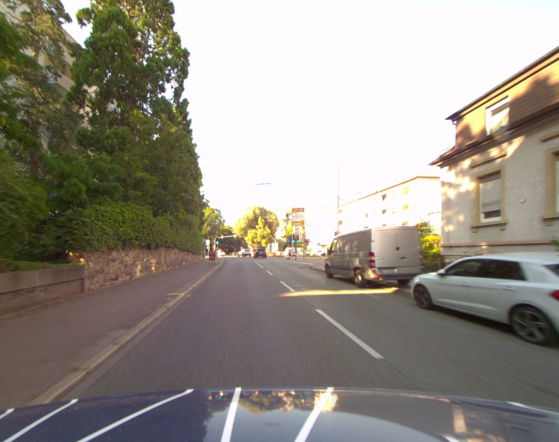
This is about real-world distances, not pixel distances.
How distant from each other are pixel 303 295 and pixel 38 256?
30.3 ft

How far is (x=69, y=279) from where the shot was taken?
22.3ft

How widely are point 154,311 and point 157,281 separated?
6125mm

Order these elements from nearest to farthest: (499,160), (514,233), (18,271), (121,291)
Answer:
(18,271) < (121,291) < (514,233) < (499,160)

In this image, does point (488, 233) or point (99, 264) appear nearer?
point (99, 264)

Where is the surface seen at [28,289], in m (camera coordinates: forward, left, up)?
(5.29, 5.78, -1.53)

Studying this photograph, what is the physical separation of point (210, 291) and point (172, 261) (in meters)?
9.45

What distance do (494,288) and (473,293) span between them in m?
0.44

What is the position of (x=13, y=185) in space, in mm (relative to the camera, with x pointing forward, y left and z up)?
(4798, 5352, 744)

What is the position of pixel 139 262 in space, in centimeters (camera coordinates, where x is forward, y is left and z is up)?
(1212, 682, -198)

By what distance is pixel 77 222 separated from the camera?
757cm

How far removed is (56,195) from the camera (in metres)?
10.6

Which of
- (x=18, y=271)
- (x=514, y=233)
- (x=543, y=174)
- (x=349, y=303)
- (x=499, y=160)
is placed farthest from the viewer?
(x=499, y=160)

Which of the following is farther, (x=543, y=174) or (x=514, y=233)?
(x=514, y=233)

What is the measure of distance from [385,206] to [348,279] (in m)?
42.2

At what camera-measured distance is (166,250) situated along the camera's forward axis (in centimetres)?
1683

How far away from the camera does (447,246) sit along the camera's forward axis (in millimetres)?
14573

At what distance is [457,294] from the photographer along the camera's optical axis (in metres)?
6.35

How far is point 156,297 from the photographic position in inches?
330

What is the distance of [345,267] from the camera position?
41.4ft

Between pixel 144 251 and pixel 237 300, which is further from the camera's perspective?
pixel 144 251

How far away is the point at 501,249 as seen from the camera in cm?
1201

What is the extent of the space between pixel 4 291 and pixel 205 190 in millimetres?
41356
